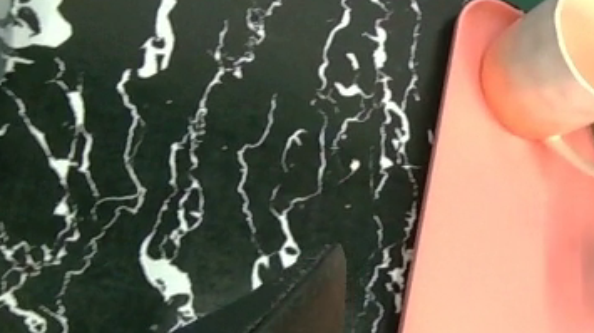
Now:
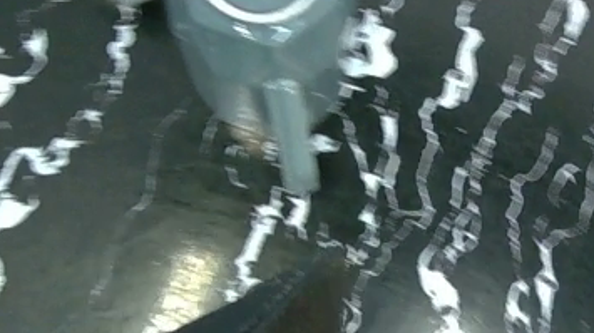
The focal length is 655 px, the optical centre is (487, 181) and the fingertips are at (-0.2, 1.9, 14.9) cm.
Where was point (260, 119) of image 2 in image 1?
out of view
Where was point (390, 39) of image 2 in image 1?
[60, 3]
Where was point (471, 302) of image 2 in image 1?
[208, 286]
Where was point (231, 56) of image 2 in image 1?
out of view
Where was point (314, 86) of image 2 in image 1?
out of view
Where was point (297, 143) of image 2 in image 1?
out of view
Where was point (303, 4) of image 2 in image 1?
out of view
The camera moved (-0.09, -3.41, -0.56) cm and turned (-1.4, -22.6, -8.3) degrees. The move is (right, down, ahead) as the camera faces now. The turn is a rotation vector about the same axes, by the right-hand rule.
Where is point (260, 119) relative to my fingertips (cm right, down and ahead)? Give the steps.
Match in image 1: out of view, so can't triangulate
Depth: about 31.3 cm
Right of the camera = (x - centre x) * depth / focal length = (260 - 487) * 31.3 / 655 = -10.8 cm
Down from the camera = (y - centre y) * depth / focal length = (119 - 181) * 31.3 / 655 = -3.0 cm
Offset = (right, down, depth) - fingertips = (-10.8, -3.0, 31.3) - (-0.2, 1.9, 14.9) = (-10.6, -4.9, 16.4) cm
Between the fingers? no
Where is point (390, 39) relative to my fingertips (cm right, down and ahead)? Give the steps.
Match in image 1: (60, 3)
Lens distortion: small
Corrected for the turn = (60, 3) rotated by (1.4, 22.6, 8.3) degrees = (389, -22)
Parallax in y = -22 - 39 = -61 px
Pixels from centre = -22 - 181 = -203 px
Depth = (focal length * move down - pixels from centre * move ahead) / parallax = (655 * (-3.41) - (-203) * (-0.56)) / (-61) = (-2233.55 - 113.68) / (-61) = -2347.23 / (-61) = 38.5 cm
Right of the camera = (x - centre x) * depth / focal length = (390 - 487) * 38.5 / 655 = -5.7 cm
Down from the camera = (y - centre y) * depth / focal length = (39 - 181) * 38.5 / 655 = -8.3 cm
Offset = (right, down, depth) - fingertips = (-5.7, -8.3, 38.5) - (-0.2, 1.9, 14.9) = (-5.5, -10.2, 23.6) cm
Between the fingers? no
